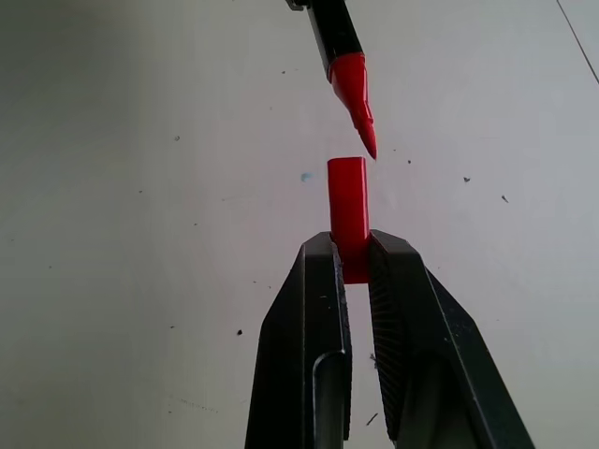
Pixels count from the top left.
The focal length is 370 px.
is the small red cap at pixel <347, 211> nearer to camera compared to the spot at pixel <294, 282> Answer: no
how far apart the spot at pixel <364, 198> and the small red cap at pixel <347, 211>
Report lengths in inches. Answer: 0.2 inches
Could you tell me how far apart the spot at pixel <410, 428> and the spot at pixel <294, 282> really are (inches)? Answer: 1.3 inches
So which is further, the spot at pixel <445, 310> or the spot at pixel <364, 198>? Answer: the spot at pixel <364, 198>
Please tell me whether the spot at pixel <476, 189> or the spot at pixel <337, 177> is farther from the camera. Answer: the spot at pixel <476, 189>
